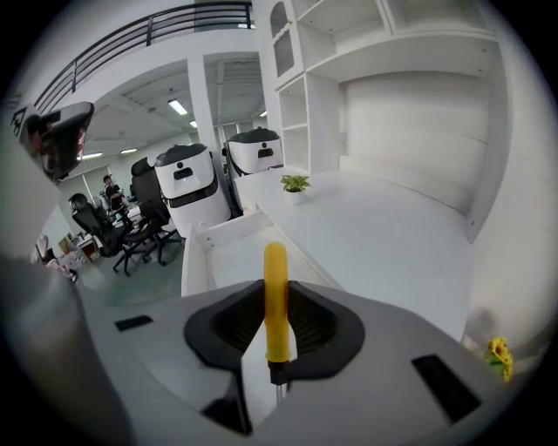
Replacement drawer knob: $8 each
I want to know how far the spot at (254, 118) is from the camera. No need to be exact. -> 480 cm
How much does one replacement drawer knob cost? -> $8
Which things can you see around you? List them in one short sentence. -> I can see a white desk with shelves, an open drawer, greenery in a pot, office chairs, black-and-white machines, yellow flowers and a yellow-handled tool.
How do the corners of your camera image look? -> Dark, with rounded vignetting
please estimate depth for the screwdriver at (275, 287)
No need to be exact. -> 10 cm
Given the spot at (242, 272) and the spot at (373, 137), return the one closer to the camera. -> the spot at (242, 272)
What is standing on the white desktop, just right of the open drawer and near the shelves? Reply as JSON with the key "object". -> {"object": "small potted plant"}
Looking at this photo, what's the depth of the spot at (398, 257)? No need to be exact. -> 18 cm
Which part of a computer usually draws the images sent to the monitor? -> The graphics processor (GPU)
